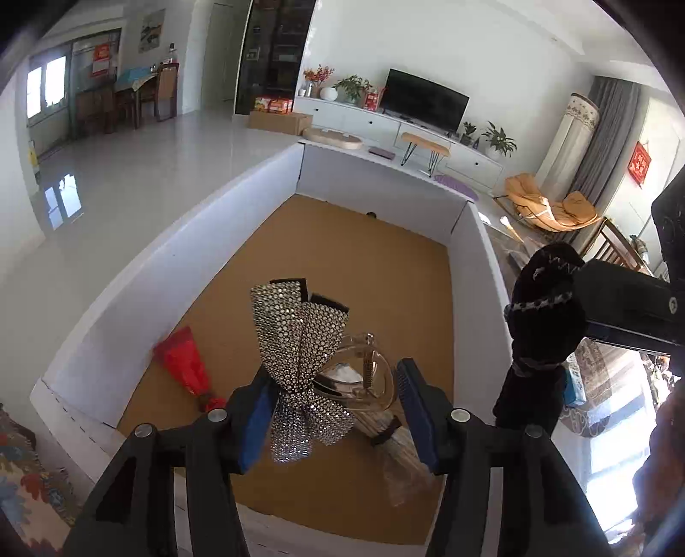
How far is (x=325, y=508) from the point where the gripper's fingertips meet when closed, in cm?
12.8

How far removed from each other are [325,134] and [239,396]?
2892 mm

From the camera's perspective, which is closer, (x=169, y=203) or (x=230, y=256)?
(x=230, y=256)

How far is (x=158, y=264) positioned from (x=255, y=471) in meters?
0.182

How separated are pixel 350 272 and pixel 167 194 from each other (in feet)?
5.485

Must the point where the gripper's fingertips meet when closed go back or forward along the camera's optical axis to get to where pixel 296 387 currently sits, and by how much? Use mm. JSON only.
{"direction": "back", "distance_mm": 28}

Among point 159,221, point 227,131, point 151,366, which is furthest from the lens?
point 227,131

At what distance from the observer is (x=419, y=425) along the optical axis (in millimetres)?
81

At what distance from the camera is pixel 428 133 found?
2.262 meters

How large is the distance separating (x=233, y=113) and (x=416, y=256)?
3544 millimetres

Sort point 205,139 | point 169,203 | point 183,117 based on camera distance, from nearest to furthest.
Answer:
point 169,203 < point 205,139 < point 183,117

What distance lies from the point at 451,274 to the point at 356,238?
0.153 meters

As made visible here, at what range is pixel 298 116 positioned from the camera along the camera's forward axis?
230.8cm

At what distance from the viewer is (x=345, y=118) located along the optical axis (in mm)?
2408

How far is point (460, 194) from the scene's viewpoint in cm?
37.8

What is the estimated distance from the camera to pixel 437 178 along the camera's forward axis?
231.9 cm

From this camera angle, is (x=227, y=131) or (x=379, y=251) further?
(x=227, y=131)

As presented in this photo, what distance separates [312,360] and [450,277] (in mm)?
323

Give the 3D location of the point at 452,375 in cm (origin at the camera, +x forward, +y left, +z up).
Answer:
(25.5, -12.6, -8.5)

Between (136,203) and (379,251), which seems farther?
(136,203)

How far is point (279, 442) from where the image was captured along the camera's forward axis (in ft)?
0.343

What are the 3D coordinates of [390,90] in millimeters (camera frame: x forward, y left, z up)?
(2163, -594, 2236)

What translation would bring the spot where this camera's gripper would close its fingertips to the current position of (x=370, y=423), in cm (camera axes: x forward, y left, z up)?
(5.9, -2.8, -6.5)

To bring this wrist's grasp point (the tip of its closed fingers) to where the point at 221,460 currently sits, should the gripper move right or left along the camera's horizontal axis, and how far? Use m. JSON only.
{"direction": "left", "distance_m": 0.032}

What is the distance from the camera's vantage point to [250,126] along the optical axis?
240.8 centimetres

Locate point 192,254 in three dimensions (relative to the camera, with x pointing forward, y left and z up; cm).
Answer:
(22.7, 14.0, 4.1)

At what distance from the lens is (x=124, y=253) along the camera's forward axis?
0.997m
